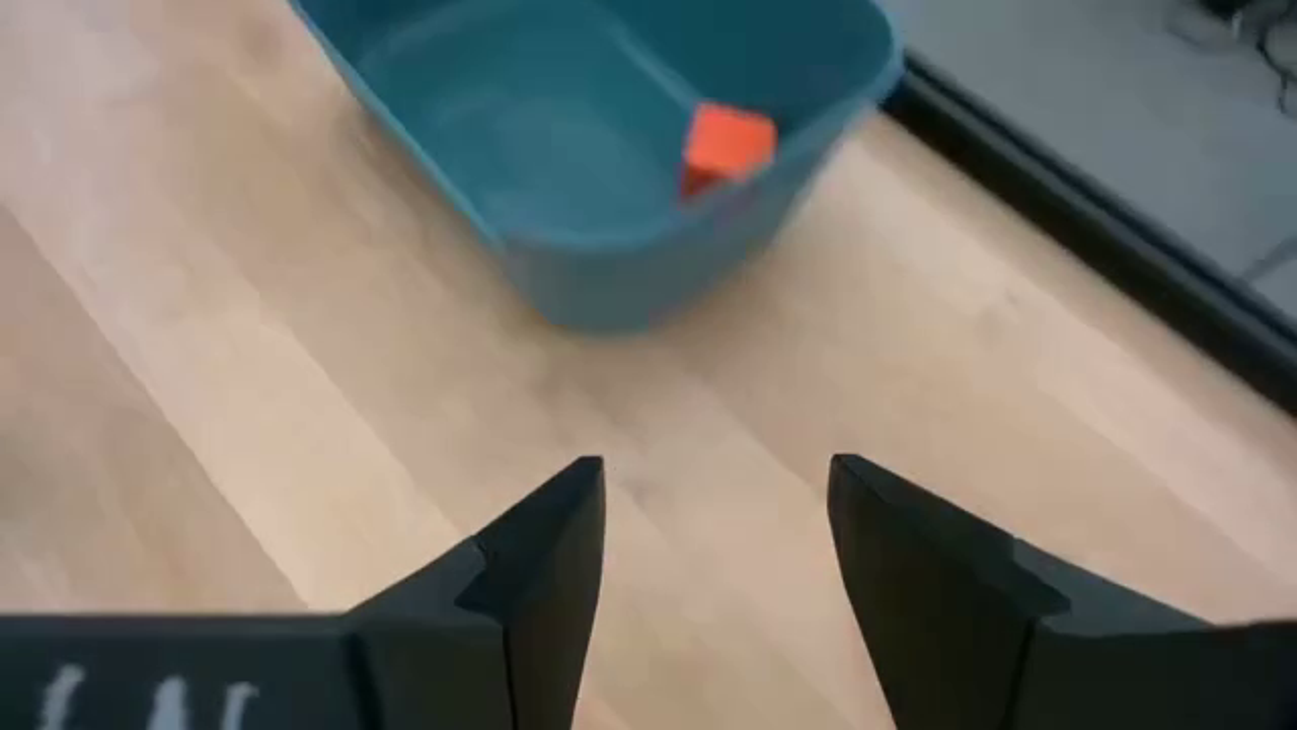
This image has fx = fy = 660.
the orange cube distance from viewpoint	23.6 cm
